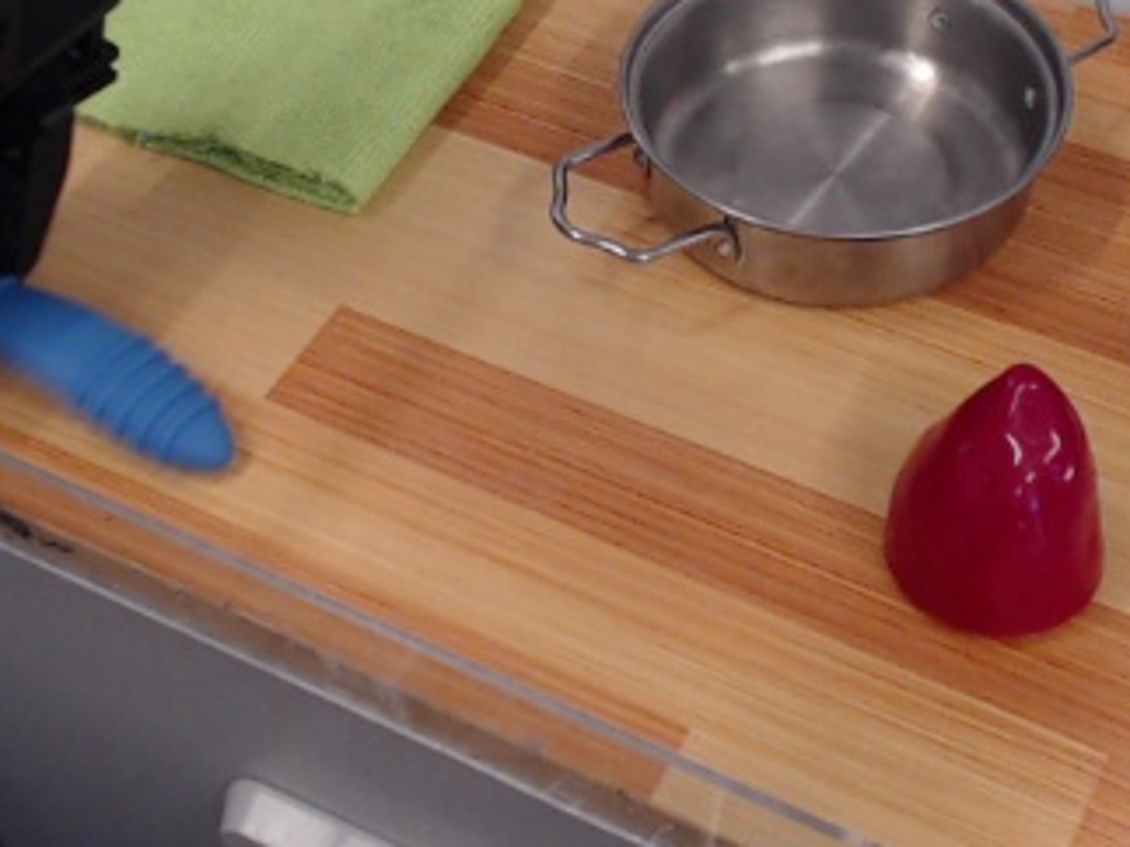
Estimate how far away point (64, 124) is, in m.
0.46
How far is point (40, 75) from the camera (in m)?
0.45
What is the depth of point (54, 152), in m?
0.46
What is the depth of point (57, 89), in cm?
45.5
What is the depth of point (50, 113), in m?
0.45
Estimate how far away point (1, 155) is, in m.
0.46
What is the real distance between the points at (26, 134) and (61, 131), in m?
0.009
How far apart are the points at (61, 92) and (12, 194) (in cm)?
2.7
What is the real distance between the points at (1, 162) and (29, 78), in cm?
2.1
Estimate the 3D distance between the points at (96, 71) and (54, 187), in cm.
2.8
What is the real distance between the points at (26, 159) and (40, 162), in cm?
0.4
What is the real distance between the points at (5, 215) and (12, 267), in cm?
1.5
